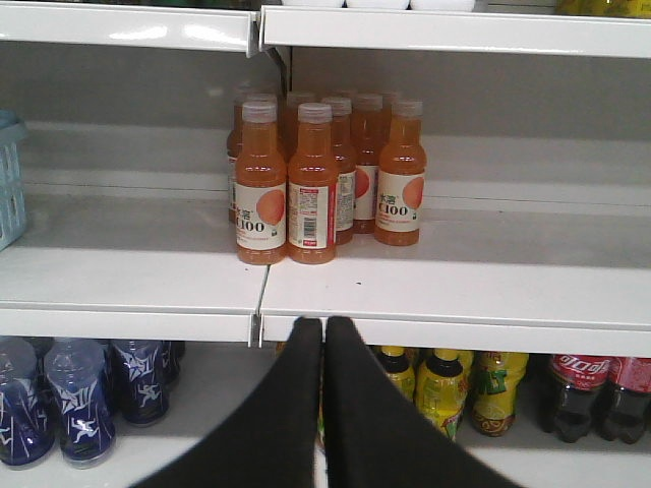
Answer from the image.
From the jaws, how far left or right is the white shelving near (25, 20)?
About 9.5 in to the left.

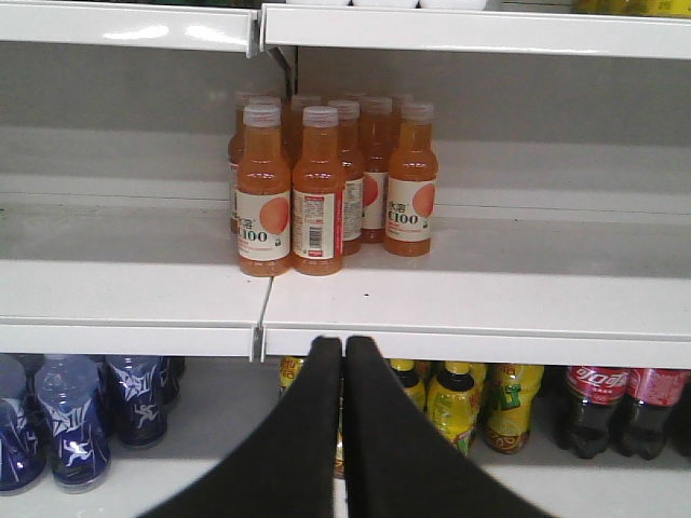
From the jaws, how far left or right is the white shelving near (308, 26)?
About 0.9 in to the left.

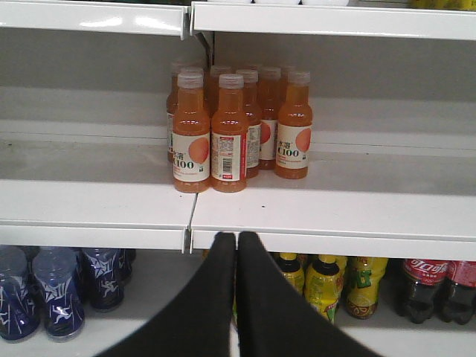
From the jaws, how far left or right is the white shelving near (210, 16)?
About 1.0 in to the left.

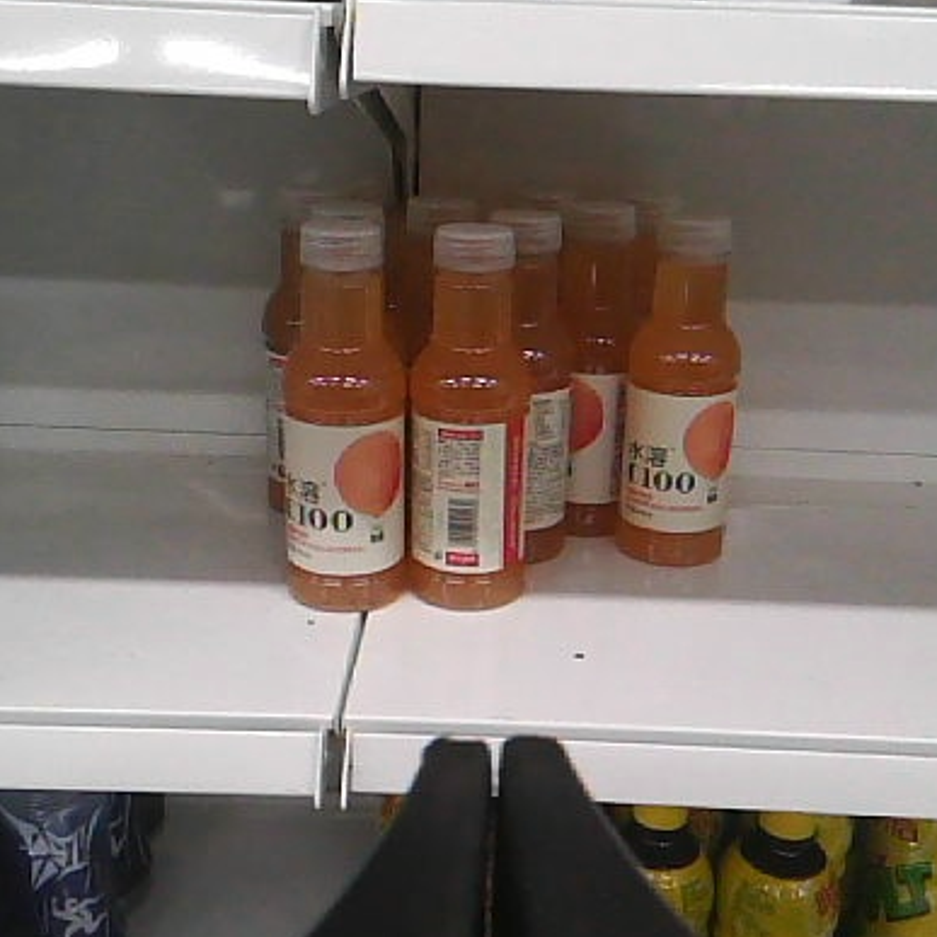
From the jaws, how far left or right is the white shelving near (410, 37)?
About 1.0 in to the left.

